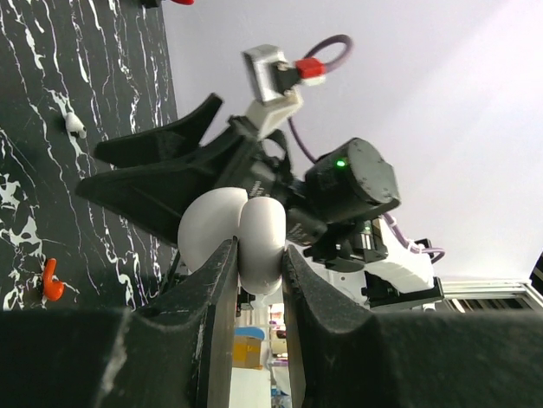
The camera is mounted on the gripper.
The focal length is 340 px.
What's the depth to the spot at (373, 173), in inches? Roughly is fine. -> 11
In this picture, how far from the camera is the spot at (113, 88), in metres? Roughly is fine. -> 0.40
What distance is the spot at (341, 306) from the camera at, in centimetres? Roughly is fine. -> 8
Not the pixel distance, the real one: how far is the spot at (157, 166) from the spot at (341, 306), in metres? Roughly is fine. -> 0.18
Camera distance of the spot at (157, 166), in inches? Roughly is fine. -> 9
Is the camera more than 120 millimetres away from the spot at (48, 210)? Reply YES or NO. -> YES
